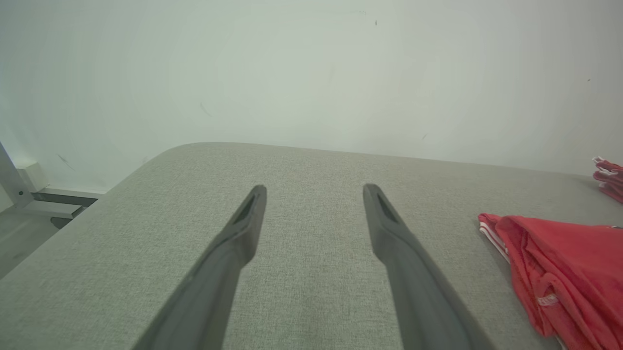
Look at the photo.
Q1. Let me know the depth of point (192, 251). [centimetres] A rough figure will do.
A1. Estimated at 23 cm.

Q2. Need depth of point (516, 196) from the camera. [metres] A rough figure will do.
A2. Depth: 0.36 m.

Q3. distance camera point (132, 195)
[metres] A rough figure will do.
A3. 0.32 m or so.

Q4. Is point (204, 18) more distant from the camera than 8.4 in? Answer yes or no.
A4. yes

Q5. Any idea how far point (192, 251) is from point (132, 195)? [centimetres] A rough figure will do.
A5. I get 16 cm.

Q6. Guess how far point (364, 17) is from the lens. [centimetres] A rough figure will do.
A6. 50 cm or so.

